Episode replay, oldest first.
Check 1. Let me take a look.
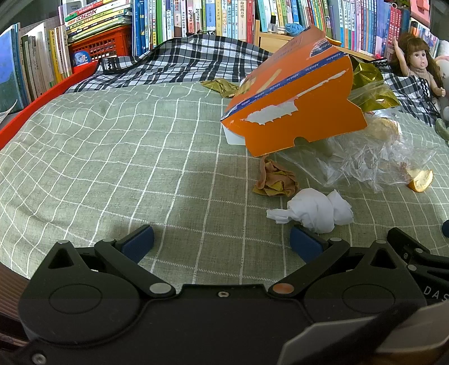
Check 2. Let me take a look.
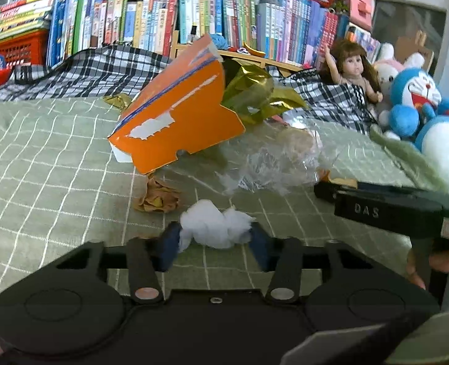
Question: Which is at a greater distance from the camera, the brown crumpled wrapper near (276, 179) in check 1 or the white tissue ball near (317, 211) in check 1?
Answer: The brown crumpled wrapper

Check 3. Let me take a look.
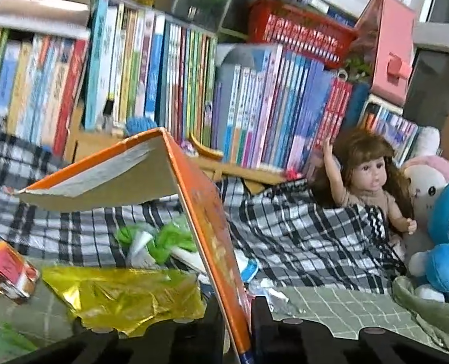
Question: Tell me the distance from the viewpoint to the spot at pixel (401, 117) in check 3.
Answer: Around 27.8 inches

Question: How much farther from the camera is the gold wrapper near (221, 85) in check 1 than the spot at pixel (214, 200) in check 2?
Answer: 3.4 inches

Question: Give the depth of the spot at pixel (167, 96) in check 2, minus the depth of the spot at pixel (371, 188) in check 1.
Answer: -1.2 inches

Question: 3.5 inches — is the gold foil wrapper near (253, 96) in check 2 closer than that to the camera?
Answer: Nope

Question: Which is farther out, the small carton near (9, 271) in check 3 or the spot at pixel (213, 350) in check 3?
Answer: The small carton near (9, 271) in check 3

